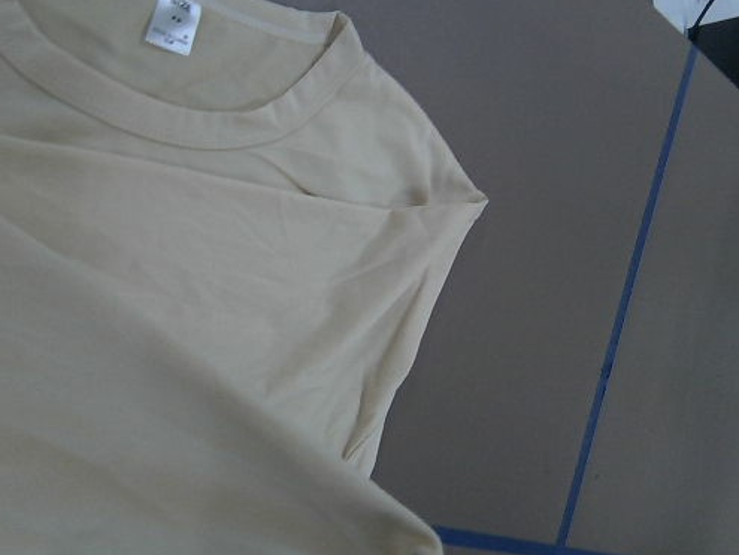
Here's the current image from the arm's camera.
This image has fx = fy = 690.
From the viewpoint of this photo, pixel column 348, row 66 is 36.5 cm away.
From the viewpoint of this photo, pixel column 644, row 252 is 53.1 cm away.
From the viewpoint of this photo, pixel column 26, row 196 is 28.7 cm away.
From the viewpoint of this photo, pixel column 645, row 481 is 55.2 cm away.
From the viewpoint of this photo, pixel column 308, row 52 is 35.6 cm away.
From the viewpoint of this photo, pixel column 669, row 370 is 56.1 cm away.
